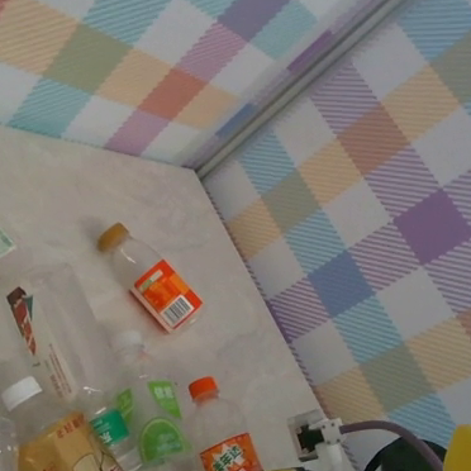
Q: quick one: does the white cap near (x=24, y=389) move right or left to get to the orange-label bottle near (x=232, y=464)?
A: Right
Q: Is the gripper's fingertip position short of the orange-label bottle after moving 0.58 m forward? Return a boolean.
A: False
Q: Which vertical direction in image space decreases the gripper's distance from the orange-label bottle?
A: Down
Q: Is the white cap near (x=24, y=389) down or up from the orange-label bottle as it appears in the image?
A: Up
Q: Moving forward 0.1 m, would the gripper's fingertips stop short of the white cap near (x=24, y=389)? Return a boolean.
A: True
